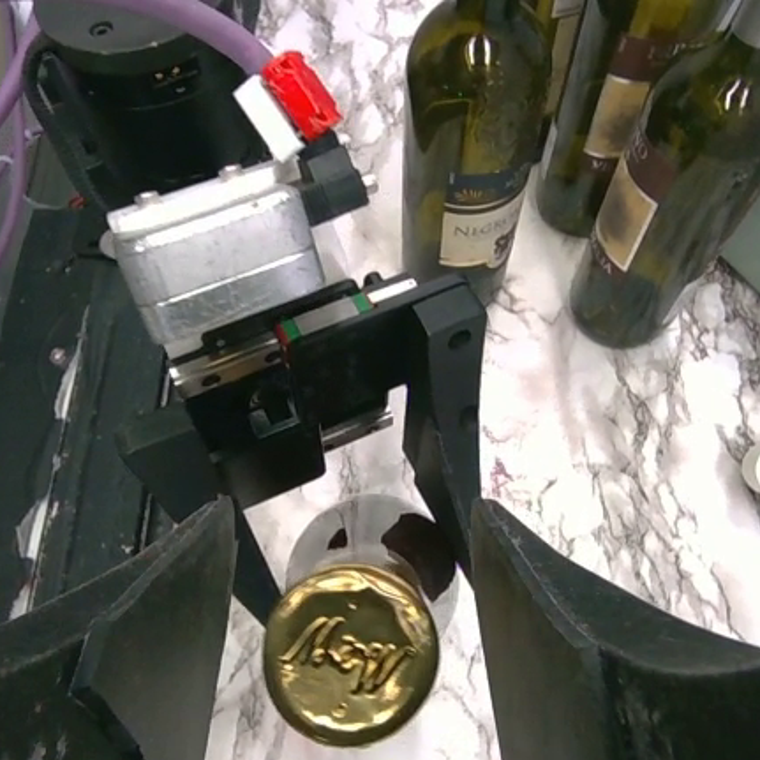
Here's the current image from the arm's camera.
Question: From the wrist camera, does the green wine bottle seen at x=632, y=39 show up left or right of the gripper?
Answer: right

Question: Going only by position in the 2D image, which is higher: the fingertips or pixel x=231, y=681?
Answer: the fingertips

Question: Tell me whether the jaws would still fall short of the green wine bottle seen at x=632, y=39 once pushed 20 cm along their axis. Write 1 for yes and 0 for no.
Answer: 1

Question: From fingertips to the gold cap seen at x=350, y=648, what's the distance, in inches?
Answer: 1.7

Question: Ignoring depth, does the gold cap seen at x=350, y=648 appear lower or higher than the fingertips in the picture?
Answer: lower

